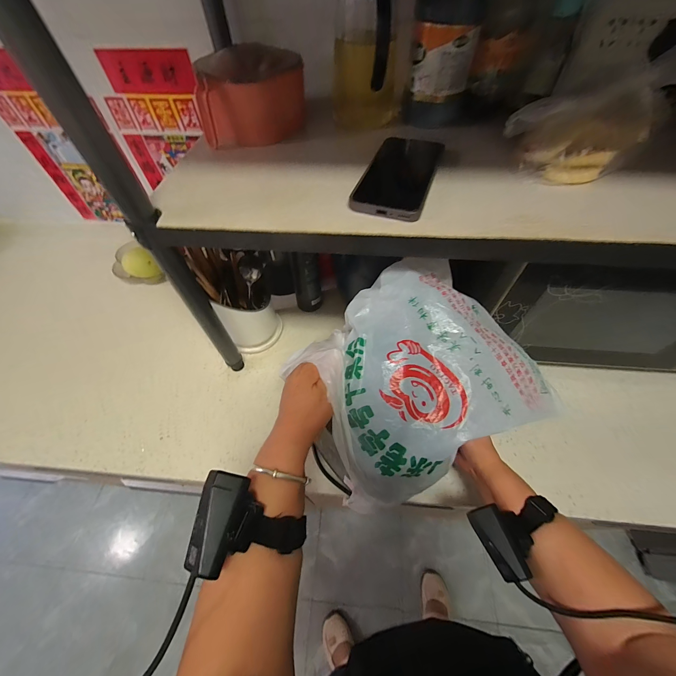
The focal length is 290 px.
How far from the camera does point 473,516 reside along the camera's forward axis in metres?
0.344

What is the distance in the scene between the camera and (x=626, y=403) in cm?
54.2

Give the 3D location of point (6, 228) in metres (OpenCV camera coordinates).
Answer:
(-0.988, -0.327, 0.856)

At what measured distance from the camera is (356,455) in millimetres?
307

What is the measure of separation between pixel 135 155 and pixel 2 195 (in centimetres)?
60.0

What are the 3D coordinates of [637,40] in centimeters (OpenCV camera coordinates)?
(44.5, -44.1, 42.6)

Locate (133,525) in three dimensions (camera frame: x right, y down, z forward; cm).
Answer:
(-76.7, 70.5, 108.0)

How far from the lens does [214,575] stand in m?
0.210

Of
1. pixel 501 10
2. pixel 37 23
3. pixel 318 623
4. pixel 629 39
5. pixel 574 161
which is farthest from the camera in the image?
pixel 318 623

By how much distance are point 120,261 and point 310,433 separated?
68.7 cm

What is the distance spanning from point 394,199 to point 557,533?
1.685 ft

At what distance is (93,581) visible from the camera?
1.009 m

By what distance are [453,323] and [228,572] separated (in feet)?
1.021

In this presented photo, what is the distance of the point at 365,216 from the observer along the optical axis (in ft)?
0.998

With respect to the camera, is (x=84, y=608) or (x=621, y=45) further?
(x=84, y=608)

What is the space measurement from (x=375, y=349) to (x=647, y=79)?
0.412 metres

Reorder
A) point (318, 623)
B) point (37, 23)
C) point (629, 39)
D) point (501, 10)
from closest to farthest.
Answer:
point (37, 23)
point (501, 10)
point (629, 39)
point (318, 623)

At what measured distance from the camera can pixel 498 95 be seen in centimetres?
42.1

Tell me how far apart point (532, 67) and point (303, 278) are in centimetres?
47.6

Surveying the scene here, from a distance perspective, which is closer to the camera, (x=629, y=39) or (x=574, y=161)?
(x=574, y=161)

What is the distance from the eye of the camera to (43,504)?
1123mm

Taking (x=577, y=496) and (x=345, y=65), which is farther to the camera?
(x=577, y=496)

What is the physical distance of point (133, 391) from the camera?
0.555 meters
